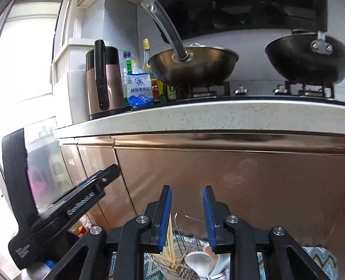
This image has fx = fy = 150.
### Does the point at column 155, row 139 lie farther from the camera than the point at column 188, row 123?
A. No
B. Yes
B

### How far is the overhanging worktop seen at column 208, row 117 from the point at column 172, row 110?
A. 11.1 centimeters
B. 6.6 centimeters
C. 2.4 centimeters
D. 4.0 centimeters
B

### Taking the overhanging worktop seen at column 208, row 117 as the reference, how far behind it is the point at column 112, row 107 in depth?
A. 34.6 centimeters
B. 24.3 centimeters
C. 17.0 centimeters
B

### the depth at the point at column 158, row 257?
A. 30.3 centimeters
B. 21.3 centimeters
B

### is the point at column 242, row 80 nearer to camera compared to the point at column 191, row 144
A. No
B. Yes
A

### I want to know how far the point at column 172, row 110 is from the camera.
A. 54.4 centimeters
B. 27.1 centimeters
B

